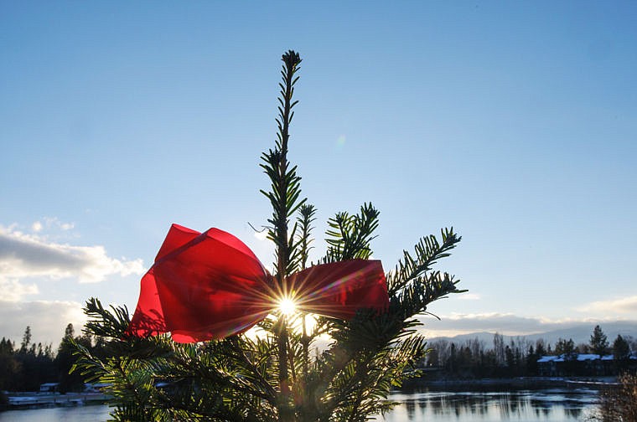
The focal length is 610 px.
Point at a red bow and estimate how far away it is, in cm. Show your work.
Location: (241, 287)
Endpoints: (141, 290), (385, 285)
Span in the image = √((385 - 141)² + (290 - 285)²) = 244 px
Real span ≈ 23.0 cm
Distance = focal length × real span / span in the image = 610 × 23.0 / 244 = 57.5 cm
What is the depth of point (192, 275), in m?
0.579
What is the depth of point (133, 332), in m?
0.580
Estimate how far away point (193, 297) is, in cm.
57.9
